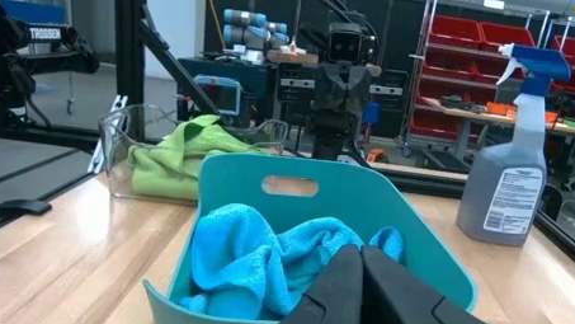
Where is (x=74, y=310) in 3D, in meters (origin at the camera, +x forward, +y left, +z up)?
(0.357, 0.180, -0.126)

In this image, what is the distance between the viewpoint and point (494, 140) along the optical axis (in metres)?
3.214

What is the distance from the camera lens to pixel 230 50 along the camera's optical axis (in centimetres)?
264.4

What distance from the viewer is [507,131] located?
312.7 centimetres

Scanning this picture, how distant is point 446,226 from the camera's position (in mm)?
604

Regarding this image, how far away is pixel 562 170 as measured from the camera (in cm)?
327.3

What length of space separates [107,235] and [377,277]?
47.0cm

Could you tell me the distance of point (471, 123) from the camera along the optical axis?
129.91 inches

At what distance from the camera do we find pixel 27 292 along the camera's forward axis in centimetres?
37.5

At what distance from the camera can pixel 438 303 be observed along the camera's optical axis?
7.0 cm

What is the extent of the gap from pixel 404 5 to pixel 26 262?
383.8cm

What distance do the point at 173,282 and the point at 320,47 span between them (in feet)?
1.435

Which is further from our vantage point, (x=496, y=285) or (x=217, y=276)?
(x=496, y=285)

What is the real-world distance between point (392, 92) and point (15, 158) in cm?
340.4

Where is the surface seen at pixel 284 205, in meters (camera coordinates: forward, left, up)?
(0.445, 0.002, -0.047)

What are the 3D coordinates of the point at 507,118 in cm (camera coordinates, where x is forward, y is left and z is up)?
(280.3, -154.9, 30.6)

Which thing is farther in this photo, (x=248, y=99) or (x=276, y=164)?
(x=248, y=99)

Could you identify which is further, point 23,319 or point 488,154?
point 488,154

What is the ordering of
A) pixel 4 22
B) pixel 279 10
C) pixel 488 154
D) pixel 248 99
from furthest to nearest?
pixel 279 10 > pixel 248 99 > pixel 4 22 > pixel 488 154

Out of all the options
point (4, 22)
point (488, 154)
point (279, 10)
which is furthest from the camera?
point (279, 10)

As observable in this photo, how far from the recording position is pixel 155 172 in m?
0.602

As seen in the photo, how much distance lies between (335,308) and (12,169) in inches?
137.78

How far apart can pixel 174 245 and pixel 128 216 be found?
10.0 cm
